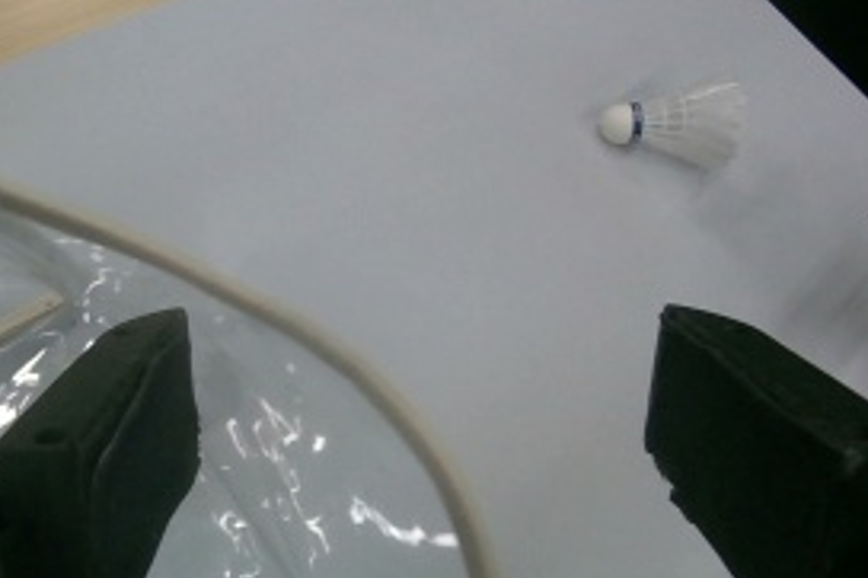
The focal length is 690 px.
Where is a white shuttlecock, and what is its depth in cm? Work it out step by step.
Pixel: (684, 126)
Edges: (628, 102), (739, 130)
Apparent size = √((739 − 628)² + (130 − 102)²) = 114 px
Physical size ≈ 6.8 cm
Distance = focal length × physical size / apparent size = 690 × 6.8 / 114 = 41.2 cm
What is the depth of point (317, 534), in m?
0.330
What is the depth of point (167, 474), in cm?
8.6
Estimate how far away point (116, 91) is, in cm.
39.0
